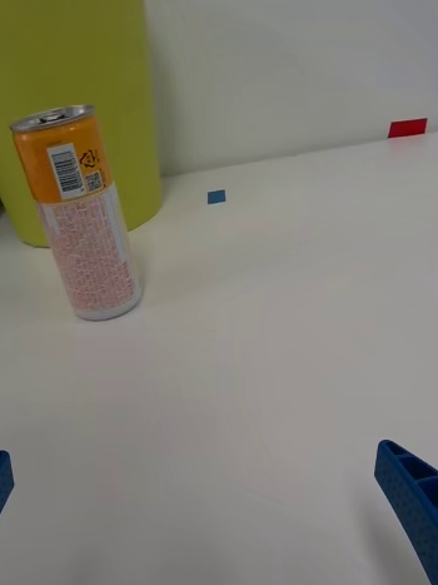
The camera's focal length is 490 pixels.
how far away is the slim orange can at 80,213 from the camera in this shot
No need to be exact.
That's 12 in.
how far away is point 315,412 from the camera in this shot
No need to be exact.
That's 9 in.
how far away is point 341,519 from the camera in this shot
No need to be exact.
That's 7 in.
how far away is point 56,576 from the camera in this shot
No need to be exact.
That's 7 in.
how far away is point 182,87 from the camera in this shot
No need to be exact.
That's 22 in.
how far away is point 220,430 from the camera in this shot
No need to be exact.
That's 9 in.
